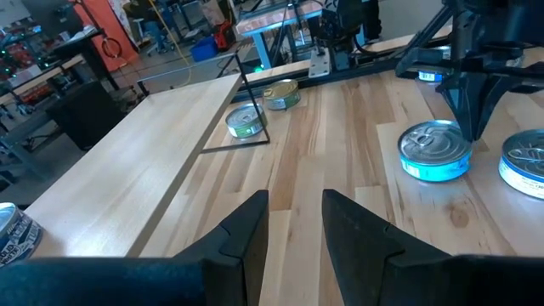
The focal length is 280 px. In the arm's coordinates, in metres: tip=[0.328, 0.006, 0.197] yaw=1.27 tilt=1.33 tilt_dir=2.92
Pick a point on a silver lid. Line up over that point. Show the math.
Silver lid: pixel (433, 144)
Going straight down, the gripper lands: below the image
Error right in the image: about 0.150 m
Error up in the image: about 0.218 m
Image right, in the arm's axes = (cos(yaw), sin(yaw)) = (cos(1.27), sin(1.27)) = (0.296, 0.955)
Image up, in the arm's axes = (-sin(yaw), cos(yaw)) = (-0.955, 0.296)
Move = error right * image right + error up * image up = 0.150 * (0.296, 0.955) + 0.218 * (-0.955, 0.296) = (-0.164, 0.208) m
New position = tip + move = (0.328, 0.006) + (-0.164, 0.208) = (0.164, 0.214) m
Distance to move = sqrt((-0.164)^2 + 0.208^2) = 0.265 m
Lined up before the move (within 0.02 m)? 0.265 >= 0.02, so no
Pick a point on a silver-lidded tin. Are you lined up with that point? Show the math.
Silver-lidded tin: pixel (522, 160)
Going straight down, the gripper lands: below the image
Error right in the image: about 0.218 m
Error up in the image: about 0.163 m
Image right, in the arm's axes = (cos(yaw), sin(yaw)) = (cos(1.27), sin(1.27)) = (0.296, 0.955)
Image up, in the arm's axes = (-sin(yaw), cos(yaw)) = (-0.955, 0.296)
Move = error right * image right + error up * image up = 0.218 * (0.296, 0.955) + 0.163 * (-0.955, 0.296) = (-0.091, 0.256) m
New position = tip + move = (0.328, 0.006) + (-0.091, 0.256) = (0.237, 0.262) m
Distance to move = sqrt((-0.091)^2 + 0.256^2) = 0.272 m
Lined up (within 0.02 m)? 0.272 >= 0.02, so no
